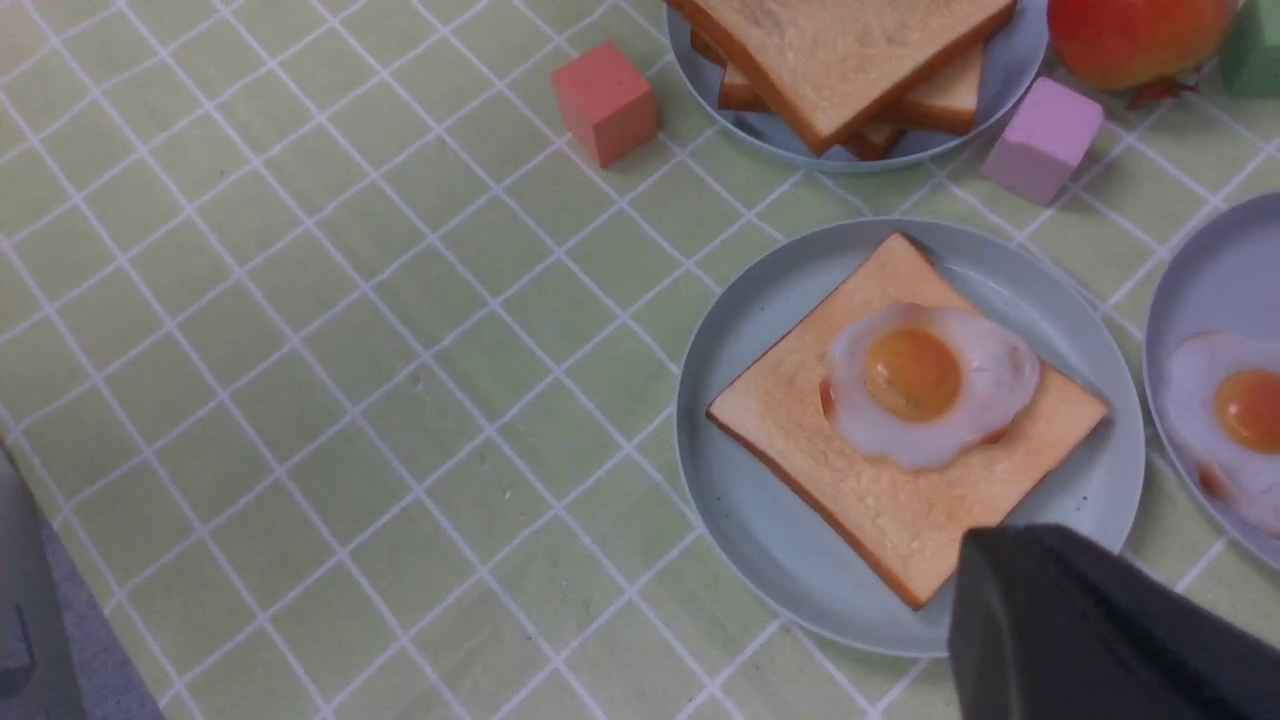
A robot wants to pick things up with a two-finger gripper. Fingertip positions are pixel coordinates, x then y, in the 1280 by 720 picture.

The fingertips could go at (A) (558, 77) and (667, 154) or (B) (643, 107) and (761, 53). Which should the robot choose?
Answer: A

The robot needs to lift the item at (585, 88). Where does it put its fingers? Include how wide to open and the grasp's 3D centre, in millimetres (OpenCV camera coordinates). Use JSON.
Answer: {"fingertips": [[547, 147], [666, 91]], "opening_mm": 66, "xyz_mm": [-26, -127, 448]}

